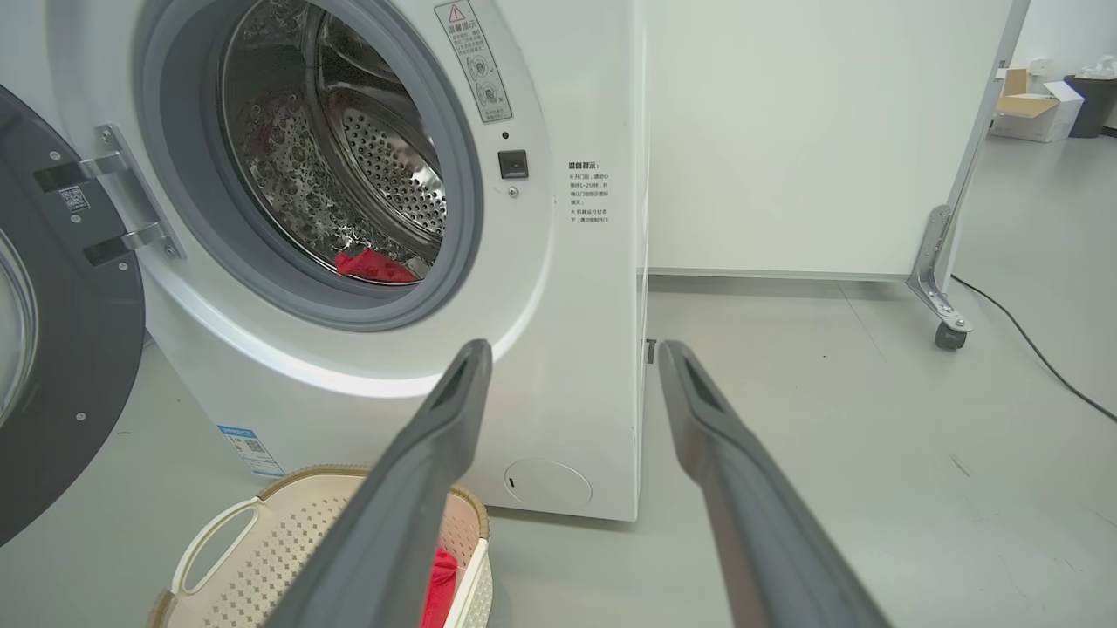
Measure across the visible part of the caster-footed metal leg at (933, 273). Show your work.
Physical span ~ 24.1 cm
Edges: (926, 228), (947, 348)
Span in the image = sqrt((947 - 926)**2 + (348 - 228)**2) = 122 px
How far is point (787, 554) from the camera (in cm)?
6.0
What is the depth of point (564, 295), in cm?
36.4
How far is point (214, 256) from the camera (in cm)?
43.0
